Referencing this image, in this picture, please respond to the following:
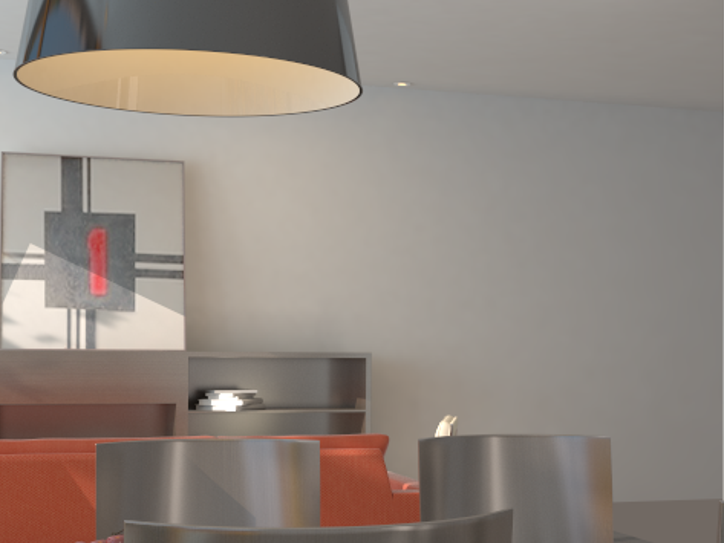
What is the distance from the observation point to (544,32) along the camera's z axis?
8.38m

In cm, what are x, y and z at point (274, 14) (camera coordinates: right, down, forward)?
(-13, -39, 209)

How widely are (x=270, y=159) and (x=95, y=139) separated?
4.01ft

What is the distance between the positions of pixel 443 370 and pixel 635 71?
2.64 metres

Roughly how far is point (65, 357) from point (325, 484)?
4.26 metres

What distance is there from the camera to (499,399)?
10.3 metres

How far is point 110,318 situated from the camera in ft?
30.5

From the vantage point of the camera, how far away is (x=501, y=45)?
8.74 m

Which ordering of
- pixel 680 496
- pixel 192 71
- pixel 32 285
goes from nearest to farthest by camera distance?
pixel 192 71 < pixel 32 285 < pixel 680 496

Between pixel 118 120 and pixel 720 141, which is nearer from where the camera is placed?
pixel 118 120

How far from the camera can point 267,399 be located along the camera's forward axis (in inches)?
382

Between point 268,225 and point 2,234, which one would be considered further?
point 268,225

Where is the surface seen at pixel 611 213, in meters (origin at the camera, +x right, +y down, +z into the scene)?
(1.97, -0.46, 10.61)

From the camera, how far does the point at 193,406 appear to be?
9.59 m

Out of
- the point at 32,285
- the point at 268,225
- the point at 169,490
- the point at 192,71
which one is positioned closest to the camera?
the point at 192,71

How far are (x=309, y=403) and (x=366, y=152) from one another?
191 cm

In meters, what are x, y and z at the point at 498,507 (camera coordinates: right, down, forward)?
(0.32, 0.56, 3.18)

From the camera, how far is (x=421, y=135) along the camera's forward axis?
10.3 m

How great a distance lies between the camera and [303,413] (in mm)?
9774

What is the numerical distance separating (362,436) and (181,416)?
4088 millimetres

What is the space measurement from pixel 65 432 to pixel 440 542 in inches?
300

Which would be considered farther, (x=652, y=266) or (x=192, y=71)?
(x=652, y=266)

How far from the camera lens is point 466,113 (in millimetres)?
10361
